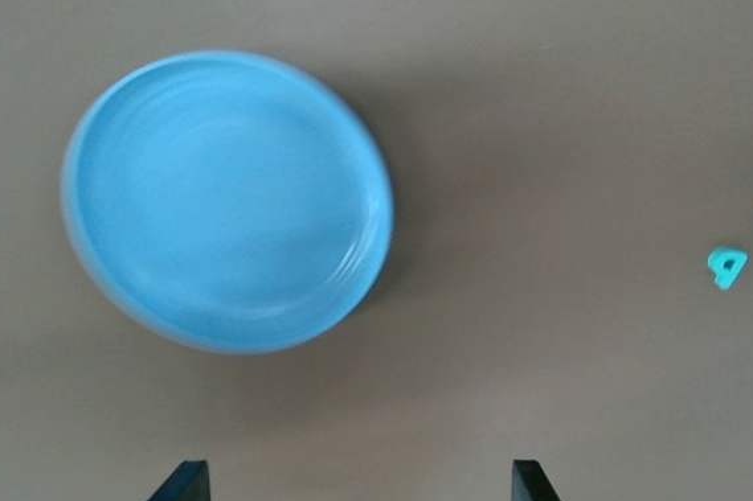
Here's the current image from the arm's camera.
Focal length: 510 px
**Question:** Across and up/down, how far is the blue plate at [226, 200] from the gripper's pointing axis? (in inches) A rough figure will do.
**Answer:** The gripper should go 4 in to the left and 4 in up.

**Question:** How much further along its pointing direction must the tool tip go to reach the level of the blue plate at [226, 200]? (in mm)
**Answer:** Roughly 180 mm.

